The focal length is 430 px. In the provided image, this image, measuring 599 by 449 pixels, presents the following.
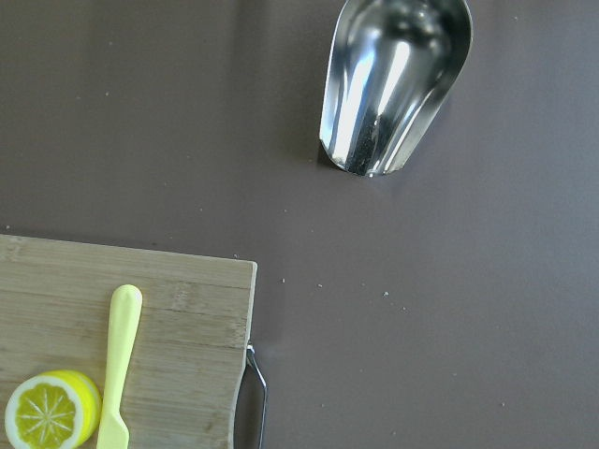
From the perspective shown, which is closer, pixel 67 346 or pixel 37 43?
pixel 67 346

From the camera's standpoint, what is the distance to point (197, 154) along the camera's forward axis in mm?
350

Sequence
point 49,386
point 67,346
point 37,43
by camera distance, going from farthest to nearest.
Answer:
point 37,43 > point 67,346 > point 49,386

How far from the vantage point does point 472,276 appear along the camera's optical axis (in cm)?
33.9

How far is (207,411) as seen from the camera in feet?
1.05

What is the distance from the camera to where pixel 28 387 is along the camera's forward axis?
0.30 metres

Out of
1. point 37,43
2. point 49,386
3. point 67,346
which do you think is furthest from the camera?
point 37,43

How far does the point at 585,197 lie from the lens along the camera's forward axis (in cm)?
33.9

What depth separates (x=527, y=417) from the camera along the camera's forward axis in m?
0.33

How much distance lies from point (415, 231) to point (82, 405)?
27.5 cm

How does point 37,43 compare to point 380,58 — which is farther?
point 37,43

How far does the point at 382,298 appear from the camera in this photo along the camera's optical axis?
0.34m

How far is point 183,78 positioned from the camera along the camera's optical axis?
0.35 metres

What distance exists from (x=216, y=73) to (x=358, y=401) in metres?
0.28

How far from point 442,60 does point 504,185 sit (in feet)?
0.36

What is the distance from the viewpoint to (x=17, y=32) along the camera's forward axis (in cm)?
35.9

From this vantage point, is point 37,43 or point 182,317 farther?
point 37,43

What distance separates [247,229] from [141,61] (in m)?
0.16

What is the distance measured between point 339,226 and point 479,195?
0.11m

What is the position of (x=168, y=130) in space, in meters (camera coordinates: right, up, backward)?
(-0.108, 0.075, -0.351)

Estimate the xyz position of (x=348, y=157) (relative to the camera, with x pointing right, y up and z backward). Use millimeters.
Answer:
(37, 51, -337)

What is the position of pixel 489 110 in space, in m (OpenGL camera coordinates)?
(0.151, 0.090, -0.345)

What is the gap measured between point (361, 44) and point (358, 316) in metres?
0.21
